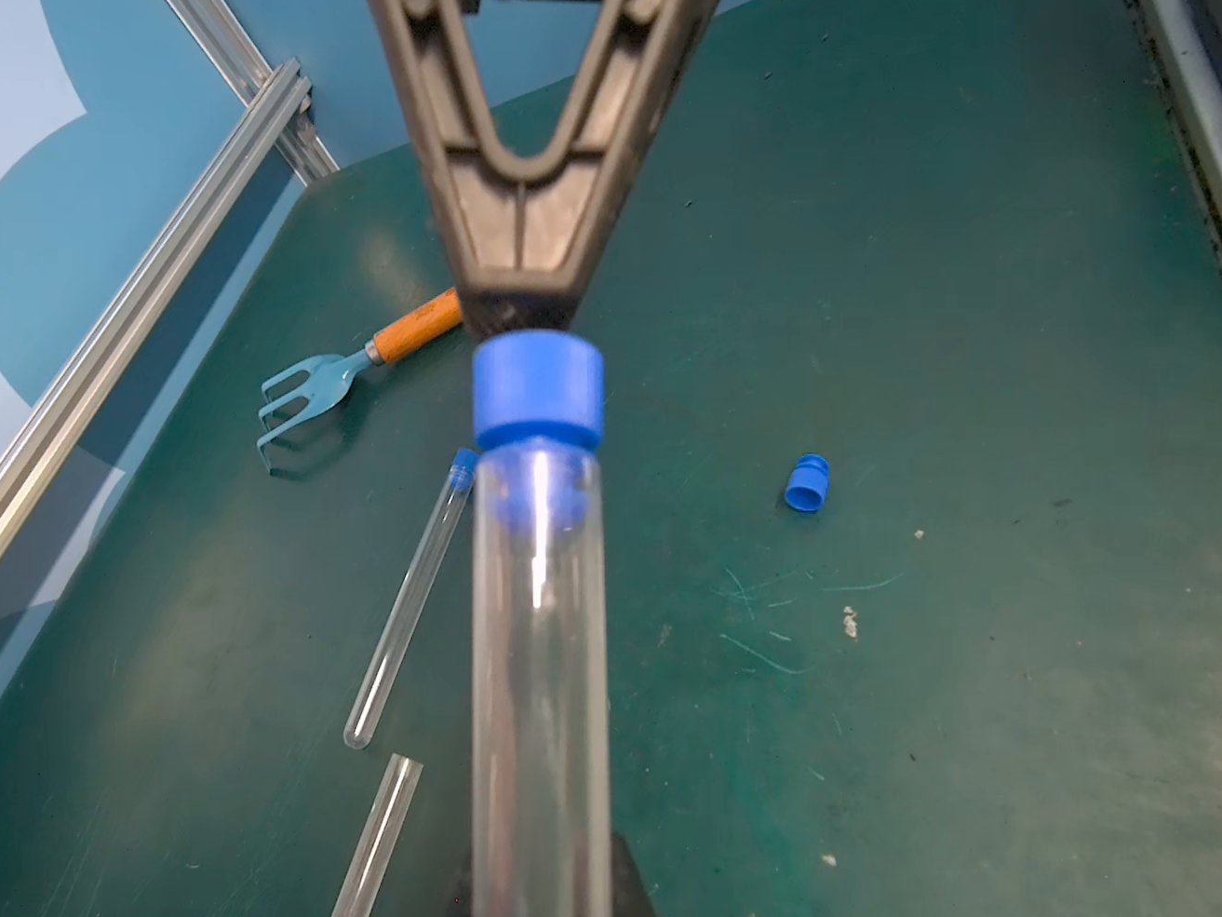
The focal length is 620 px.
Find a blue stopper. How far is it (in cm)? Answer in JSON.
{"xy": [521, 362], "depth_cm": 7.3}
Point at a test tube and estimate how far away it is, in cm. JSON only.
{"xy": [415, 586], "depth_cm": 33.3}
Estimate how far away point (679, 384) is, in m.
0.326
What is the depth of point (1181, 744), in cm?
18.0
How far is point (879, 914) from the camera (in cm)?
18.9
